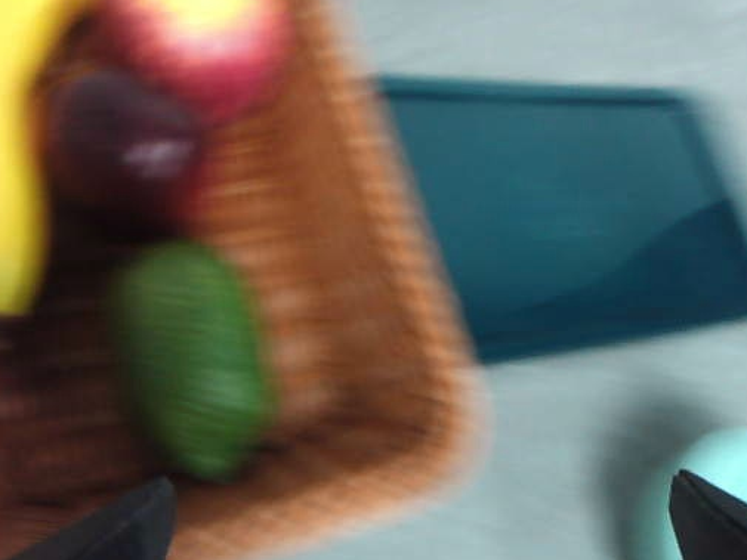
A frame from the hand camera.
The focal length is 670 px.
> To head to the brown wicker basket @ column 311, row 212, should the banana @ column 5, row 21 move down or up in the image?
down
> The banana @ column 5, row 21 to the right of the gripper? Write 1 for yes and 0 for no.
0
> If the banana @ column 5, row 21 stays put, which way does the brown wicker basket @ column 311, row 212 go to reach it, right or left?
left
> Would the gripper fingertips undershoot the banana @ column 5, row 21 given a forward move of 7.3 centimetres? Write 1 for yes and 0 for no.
1
